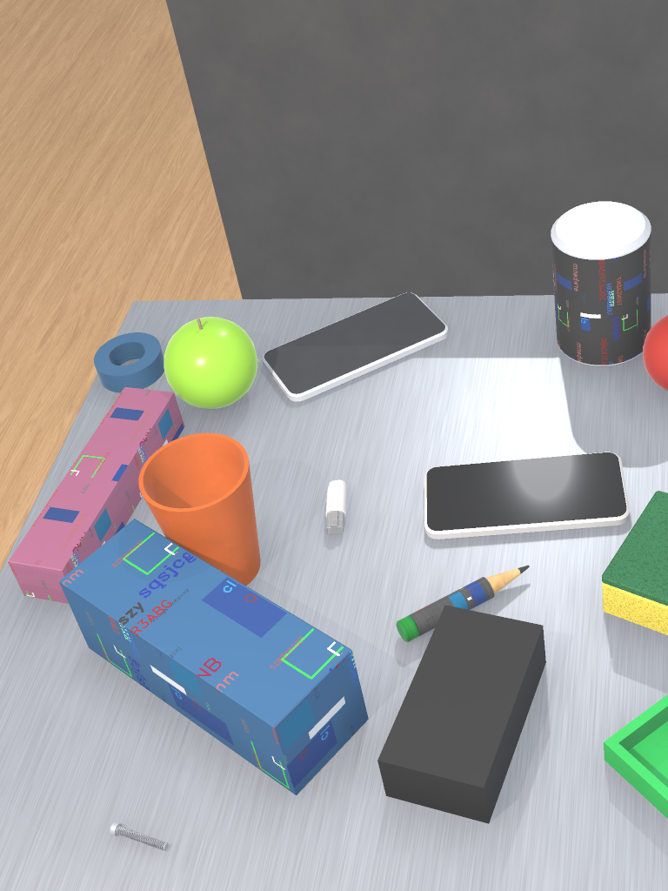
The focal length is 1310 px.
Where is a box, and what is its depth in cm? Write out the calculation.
Pixel: (218, 653)
Endpoints: (89, 556), (348, 740)
Span in the image = sqrt((348 - 89)^2 + (740 - 556)^2) = 318 px
Real span ≈ 21.0 cm
Depth = focal length * real span / span in the image = 1310 * 21.0 / 318 = 86.5 cm
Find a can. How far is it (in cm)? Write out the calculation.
Pixel: (602, 282)
Endpoints: (601, 202), (601, 365)
Span in the image = 365 - 202 = 163 px
Real span ≈ 12.6 cm
Depth = focal length * real span / span in the image = 1310 * 12.6 / 163 = 101.3 cm
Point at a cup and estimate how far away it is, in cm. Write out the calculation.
Pixel: (200, 483)
Endpoints: (189, 435), (204, 560)
Span in the image = sqrt((204 - 189)^2 + (560 - 435)^2) = 126 px
Real span ≈ 8.7 cm
Depth = focal length * real span / span in the image = 1310 * 8.7 / 126 = 90.5 cm
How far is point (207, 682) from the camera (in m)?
0.78
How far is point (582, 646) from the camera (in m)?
0.84
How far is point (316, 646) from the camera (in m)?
0.78
